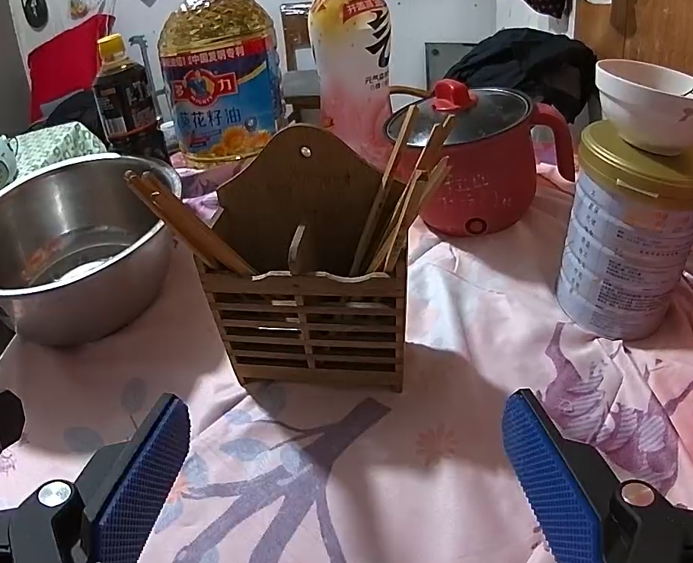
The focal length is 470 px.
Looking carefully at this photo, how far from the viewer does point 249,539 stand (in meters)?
0.280

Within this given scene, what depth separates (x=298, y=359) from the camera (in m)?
0.363

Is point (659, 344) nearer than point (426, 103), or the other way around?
point (659, 344)

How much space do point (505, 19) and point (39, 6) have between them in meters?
2.832

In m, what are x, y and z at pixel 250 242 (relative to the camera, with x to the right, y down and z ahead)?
(-0.073, -0.030, 0.350)

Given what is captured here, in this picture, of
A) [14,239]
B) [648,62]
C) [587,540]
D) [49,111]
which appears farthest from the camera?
[49,111]

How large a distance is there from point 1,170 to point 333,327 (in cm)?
169.2

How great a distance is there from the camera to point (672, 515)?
71 mm

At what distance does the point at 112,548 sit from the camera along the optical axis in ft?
0.258

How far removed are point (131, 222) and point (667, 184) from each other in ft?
1.860

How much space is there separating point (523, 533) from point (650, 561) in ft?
0.801

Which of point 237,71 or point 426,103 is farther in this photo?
point 237,71

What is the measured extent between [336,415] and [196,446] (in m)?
0.115

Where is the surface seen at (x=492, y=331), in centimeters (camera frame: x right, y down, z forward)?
(13.4, 4.6, 41.6)

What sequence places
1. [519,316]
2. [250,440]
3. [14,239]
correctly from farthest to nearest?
[14,239] → [519,316] → [250,440]

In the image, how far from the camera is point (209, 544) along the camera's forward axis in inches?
10.92

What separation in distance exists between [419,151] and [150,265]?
0.947ft

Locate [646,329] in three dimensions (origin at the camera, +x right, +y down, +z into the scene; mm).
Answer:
(283, 47, 376)

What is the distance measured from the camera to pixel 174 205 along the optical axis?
0.274 meters

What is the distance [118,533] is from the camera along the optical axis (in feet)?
0.271

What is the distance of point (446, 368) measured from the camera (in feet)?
1.265

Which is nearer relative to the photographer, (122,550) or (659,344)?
(122,550)

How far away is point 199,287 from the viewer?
0.494 meters
